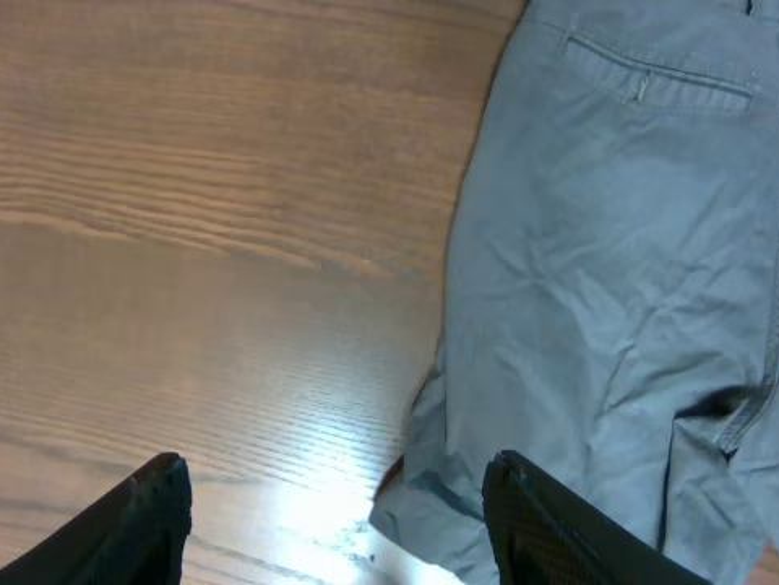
how far the grey cloth @ (646, 356) from gripper fingers
A rough figure will do. 38 cm.
